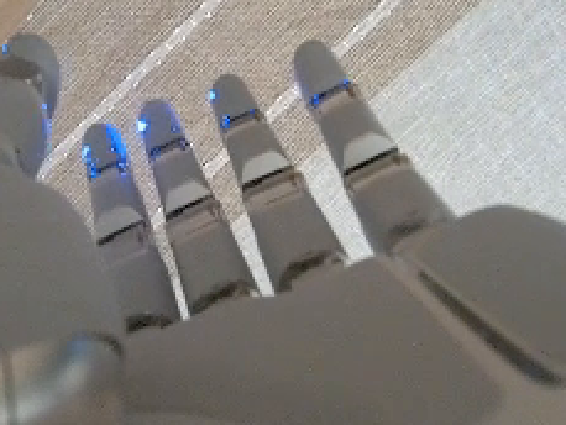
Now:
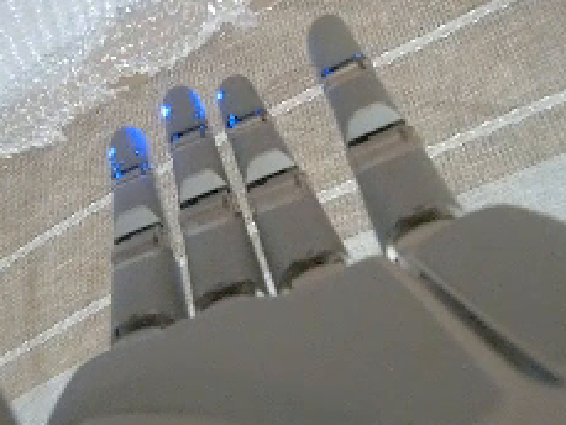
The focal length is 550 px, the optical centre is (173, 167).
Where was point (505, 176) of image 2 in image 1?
[392, 80]
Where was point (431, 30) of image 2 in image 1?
out of view
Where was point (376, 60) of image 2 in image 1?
out of view
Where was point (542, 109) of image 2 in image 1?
out of view
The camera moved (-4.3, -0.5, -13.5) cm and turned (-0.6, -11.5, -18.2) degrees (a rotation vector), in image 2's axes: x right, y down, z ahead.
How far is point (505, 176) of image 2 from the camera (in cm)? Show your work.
Same point in image 1: (392, 80)
Lens distortion: small, but non-square pixels can throw off triangulation
Depth ≈ 59.5 cm
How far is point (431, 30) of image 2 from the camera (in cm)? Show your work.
Same point in image 1: out of view, so can't triangulate
Depth ≈ 59.3 cm
